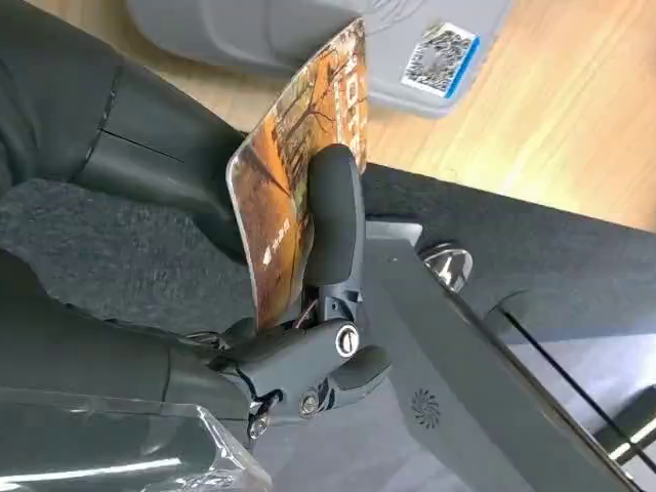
Relative to the point at (311, 39), how far back does the point at (387, 118) sit? -> Roughly 6.5 centimetres
Give the depth of the point at (330, 33) relative to the camera. -> Roughly 12.8 centimetres
What's the spatial distance between the point at (391, 158) and the point at (311, 39)? -> Roughly 8.8 centimetres
Can you estimate how far the point at (330, 33) is from the point at (432, 30)? -> Roughly 3.5 centimetres
Camera distance of the point at (391, 158)? -> Roughly 20.6 centimetres
Say the depth of the point at (432, 30). -> Roughly 14.1 centimetres
